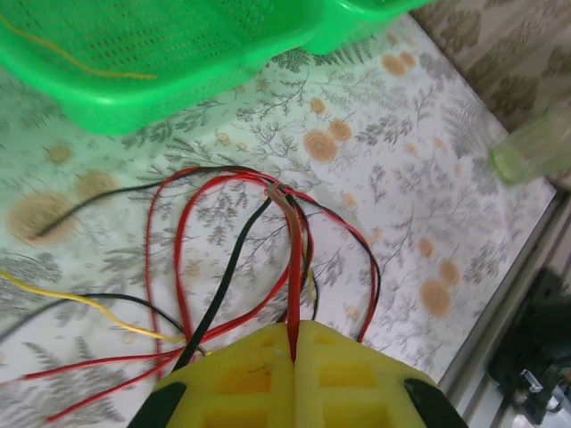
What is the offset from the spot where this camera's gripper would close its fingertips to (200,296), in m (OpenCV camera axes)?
(-0.070, 0.029, 0.175)

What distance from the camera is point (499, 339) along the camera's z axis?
37.7cm

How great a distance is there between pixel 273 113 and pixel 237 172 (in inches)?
3.52

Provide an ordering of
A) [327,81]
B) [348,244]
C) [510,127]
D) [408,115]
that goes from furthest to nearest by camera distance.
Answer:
1. [510,127]
2. [408,115]
3. [327,81]
4. [348,244]

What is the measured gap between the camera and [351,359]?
0.235 ft

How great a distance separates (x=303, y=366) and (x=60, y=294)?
222 millimetres

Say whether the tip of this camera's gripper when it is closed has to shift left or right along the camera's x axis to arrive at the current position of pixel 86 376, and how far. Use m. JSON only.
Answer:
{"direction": "left", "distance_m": 0.131}

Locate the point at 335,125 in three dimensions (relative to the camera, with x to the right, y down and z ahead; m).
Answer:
(0.053, -0.103, 0.400)

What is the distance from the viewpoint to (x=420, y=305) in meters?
0.352

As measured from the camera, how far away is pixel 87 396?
0.713ft

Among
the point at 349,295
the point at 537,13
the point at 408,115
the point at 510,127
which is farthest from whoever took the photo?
the point at 510,127

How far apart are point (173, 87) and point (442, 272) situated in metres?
0.327

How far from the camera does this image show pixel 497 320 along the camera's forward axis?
38.9cm

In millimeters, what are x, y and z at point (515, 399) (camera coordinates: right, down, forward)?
(229, 186, 347)

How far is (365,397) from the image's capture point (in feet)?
0.197

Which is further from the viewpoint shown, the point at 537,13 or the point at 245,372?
the point at 537,13

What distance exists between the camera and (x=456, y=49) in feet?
1.979

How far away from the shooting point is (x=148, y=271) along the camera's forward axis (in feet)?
0.846

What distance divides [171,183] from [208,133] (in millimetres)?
64

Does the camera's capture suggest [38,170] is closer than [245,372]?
No

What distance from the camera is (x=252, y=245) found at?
0.302m

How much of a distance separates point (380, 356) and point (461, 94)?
57.6 centimetres

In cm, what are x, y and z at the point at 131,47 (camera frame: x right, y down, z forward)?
(-14.7, -15.7, 32.3)

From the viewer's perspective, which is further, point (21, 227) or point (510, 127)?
point (510, 127)

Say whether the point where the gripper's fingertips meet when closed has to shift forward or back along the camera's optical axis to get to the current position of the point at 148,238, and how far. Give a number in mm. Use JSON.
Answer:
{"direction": "forward", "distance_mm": 170}

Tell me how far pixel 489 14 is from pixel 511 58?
7.8cm

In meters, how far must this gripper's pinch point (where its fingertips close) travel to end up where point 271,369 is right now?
0.024
